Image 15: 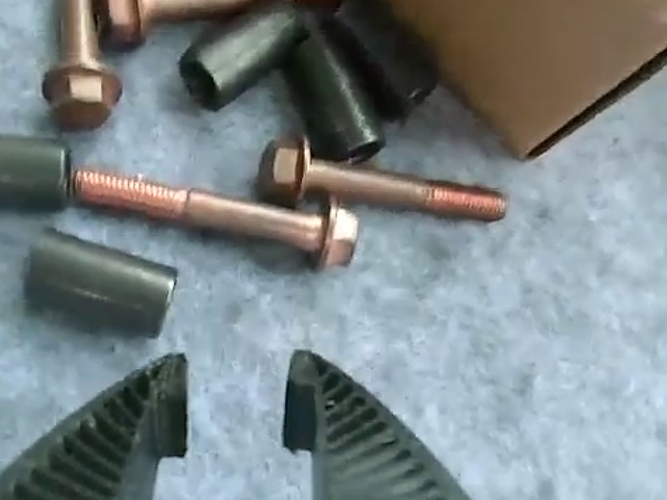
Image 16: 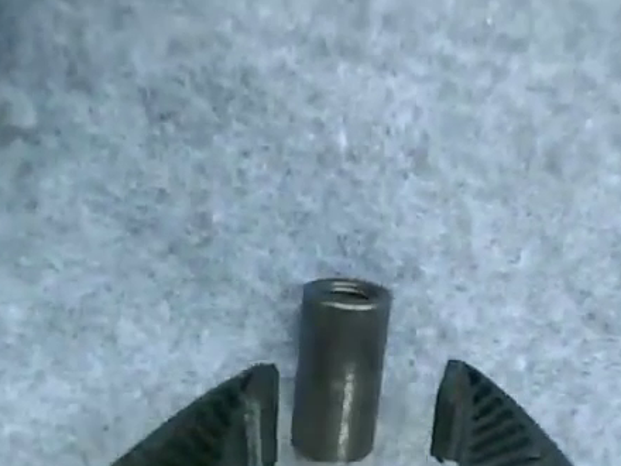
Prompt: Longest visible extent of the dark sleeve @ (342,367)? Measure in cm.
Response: 3.5 cm

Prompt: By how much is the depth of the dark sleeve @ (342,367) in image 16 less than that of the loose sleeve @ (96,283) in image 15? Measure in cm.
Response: 2.9 cm

